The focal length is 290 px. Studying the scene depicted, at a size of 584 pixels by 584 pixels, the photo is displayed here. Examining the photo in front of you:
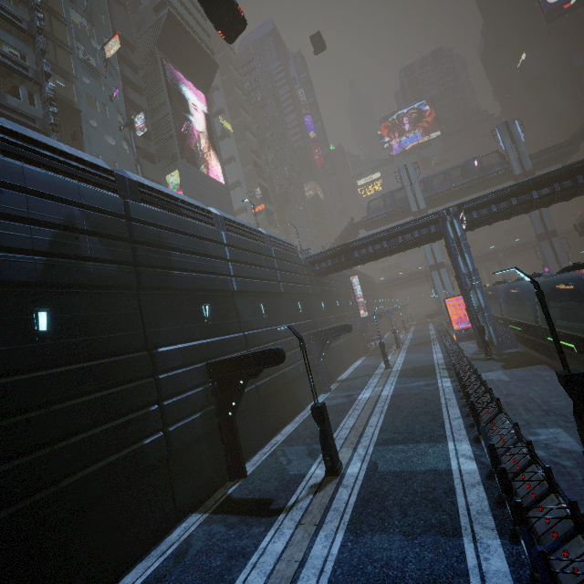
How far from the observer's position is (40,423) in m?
7.23

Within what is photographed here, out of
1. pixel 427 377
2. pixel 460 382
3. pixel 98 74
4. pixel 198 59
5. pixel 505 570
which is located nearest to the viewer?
pixel 505 570

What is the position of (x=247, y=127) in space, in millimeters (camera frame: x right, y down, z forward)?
(-10515, -39132, 69375)

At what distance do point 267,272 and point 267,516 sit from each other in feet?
46.6

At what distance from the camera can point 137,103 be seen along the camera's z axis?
34.0 meters

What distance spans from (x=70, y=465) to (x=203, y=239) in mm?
10635

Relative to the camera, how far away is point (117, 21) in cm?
3481

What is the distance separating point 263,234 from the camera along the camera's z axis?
2270 cm

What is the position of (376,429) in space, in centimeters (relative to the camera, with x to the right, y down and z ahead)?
(397, 646, 1374)

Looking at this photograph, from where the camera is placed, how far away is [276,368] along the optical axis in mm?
18062

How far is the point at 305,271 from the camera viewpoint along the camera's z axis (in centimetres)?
2766

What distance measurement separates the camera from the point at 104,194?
10578mm

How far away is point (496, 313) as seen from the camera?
3056 centimetres

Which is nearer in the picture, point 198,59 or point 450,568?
point 450,568

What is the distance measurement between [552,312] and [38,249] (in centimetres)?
2351

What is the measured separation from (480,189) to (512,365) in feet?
129

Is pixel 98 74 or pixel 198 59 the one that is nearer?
pixel 98 74

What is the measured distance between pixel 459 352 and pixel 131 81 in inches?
1750

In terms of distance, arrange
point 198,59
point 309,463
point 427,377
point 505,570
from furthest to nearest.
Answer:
point 198,59
point 427,377
point 309,463
point 505,570

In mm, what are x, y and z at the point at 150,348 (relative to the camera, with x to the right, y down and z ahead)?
(-5357, 2119, 11023)

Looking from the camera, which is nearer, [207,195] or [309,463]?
[309,463]

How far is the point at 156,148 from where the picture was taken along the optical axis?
114 ft

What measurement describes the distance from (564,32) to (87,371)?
109 metres
